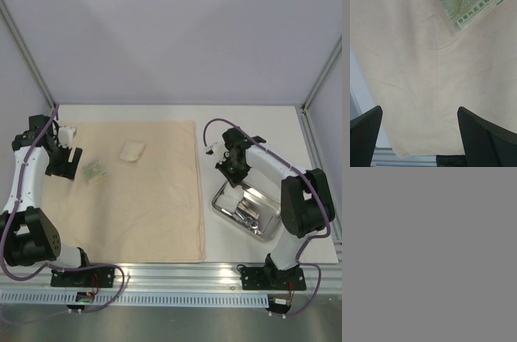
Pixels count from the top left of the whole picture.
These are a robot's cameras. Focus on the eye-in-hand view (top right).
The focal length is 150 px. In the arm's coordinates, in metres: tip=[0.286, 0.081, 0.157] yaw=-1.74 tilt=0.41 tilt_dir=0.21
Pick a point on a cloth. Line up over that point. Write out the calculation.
Cloth: pixel (422, 72)
Going straight down, the gripper lands at: (432, 63)
Offset right in the picture ≈ -0.019 m
Offset up in the picture ≈ -0.018 m
Picture right, in the arm's axes = (cos(yaw), sin(yaw)) = (cos(-1.74), sin(-1.74)) = (-0.168, -0.986)
Picture up, in the arm's axes = (-sin(yaw), cos(yaw)) = (0.986, -0.168)
Move = offset right × picture right + offset up × picture up = -0.019 × (-0.168, -0.986) + (-0.018) × (0.986, -0.168) = (-0.015, 0.022) m
New position = tip + move = (0.286, 0.081) + (-0.015, 0.022) = (0.271, 0.103) m
Length of the move = √((-0.015)² + 0.022²) = 0.027 m
Lined up to begin with (within 0.02 m)? 0.027 ≥ 0.02, so no
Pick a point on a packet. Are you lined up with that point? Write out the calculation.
Packet: pixel (469, 9)
Going straight down, the gripper lands at: (432, 63)
Offset right in the picture ≈ 0.048 m
Offset up in the picture ≈ 0.086 m
Picture right, in the arm's axes = (cos(yaw), sin(yaw)) = (cos(-1.74), sin(-1.74)) = (-0.168, -0.986)
Picture up, in the arm's axes = (-sin(yaw), cos(yaw)) = (0.986, -0.168)
Move = offset right × picture right + offset up × picture up = 0.048 × (-0.168, -0.986) + 0.086 × (0.986, -0.168) = (0.077, -0.062) m
New position = tip + move = (0.286, 0.081) + (0.077, -0.062) = (0.363, 0.019) m
Length of the move = √(0.077² + (-0.062)²) = 0.099 m
Lined up (within 0.02 m)? 0.099 ≥ 0.02, so no
